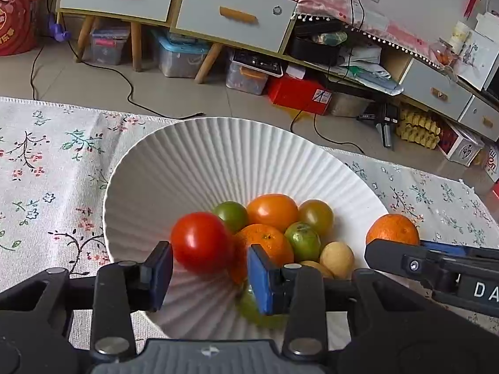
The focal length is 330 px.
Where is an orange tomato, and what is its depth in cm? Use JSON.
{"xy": [276, 210], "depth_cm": 21.5}
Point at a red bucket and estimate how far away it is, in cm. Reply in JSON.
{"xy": [8, 4], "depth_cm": 85.0}
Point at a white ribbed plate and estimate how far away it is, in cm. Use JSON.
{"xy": [193, 165], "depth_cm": 24.0}
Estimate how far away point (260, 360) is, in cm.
5.4
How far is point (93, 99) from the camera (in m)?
0.905
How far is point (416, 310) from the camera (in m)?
0.069
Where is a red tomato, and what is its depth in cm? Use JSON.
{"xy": [201, 240], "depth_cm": 16.1}
